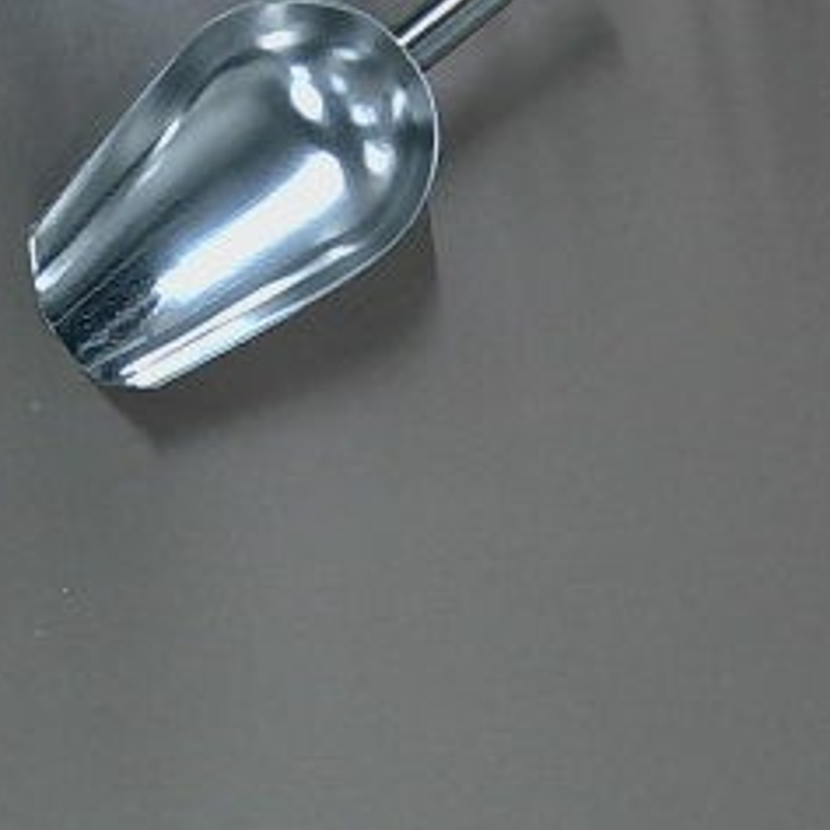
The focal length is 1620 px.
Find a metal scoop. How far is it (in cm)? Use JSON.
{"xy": [267, 169], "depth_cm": 53.8}
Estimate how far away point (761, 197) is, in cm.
56.6
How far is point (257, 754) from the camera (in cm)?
52.6
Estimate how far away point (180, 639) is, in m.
0.53
